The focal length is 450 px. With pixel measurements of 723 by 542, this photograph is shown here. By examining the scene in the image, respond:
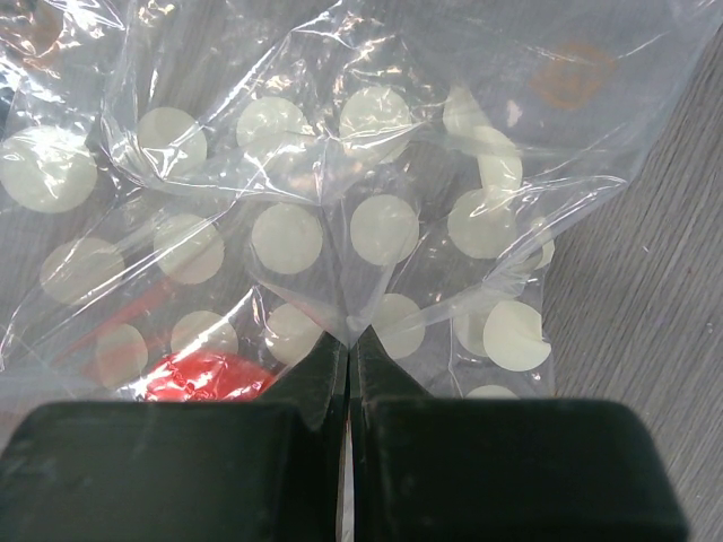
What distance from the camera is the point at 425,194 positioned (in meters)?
0.173

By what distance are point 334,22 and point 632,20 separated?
118 millimetres

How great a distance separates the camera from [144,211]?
171mm

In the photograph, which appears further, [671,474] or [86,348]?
[671,474]

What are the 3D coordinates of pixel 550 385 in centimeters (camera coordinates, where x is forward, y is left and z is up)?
(19.8, -8.6, -5.1)

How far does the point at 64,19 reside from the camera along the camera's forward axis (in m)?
0.164

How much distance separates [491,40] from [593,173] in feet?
0.225

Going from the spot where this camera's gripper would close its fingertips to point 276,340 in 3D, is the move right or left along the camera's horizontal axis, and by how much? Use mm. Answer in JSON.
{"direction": "left", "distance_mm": 30}

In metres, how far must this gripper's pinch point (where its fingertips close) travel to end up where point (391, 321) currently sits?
0.026

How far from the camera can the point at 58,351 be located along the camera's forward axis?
0.572 ft

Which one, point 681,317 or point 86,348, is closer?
point 86,348

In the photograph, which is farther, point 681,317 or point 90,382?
point 681,317

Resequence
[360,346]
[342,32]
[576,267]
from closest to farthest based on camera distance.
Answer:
[360,346], [342,32], [576,267]

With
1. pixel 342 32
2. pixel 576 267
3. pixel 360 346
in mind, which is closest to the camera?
pixel 360 346

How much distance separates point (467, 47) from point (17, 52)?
17.3cm

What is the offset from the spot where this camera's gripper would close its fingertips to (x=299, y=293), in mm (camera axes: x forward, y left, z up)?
(23, 21, 10)

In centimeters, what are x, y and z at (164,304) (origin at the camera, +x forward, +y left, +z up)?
(17.3, 7.8, -1.2)

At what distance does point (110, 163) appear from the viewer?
0.552 ft

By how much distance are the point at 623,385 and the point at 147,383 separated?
0.207 metres

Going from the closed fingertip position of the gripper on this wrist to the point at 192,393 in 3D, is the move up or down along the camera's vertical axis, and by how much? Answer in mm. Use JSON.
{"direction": "down", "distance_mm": 25}

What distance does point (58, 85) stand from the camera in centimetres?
16.6

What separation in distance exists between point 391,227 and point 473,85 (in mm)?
65

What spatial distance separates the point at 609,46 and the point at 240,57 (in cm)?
14.6

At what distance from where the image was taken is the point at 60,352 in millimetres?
174

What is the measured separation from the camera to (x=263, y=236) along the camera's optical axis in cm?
17.1

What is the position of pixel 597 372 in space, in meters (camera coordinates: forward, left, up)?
(0.203, -0.109, -0.046)

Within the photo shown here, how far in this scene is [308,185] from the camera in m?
0.169
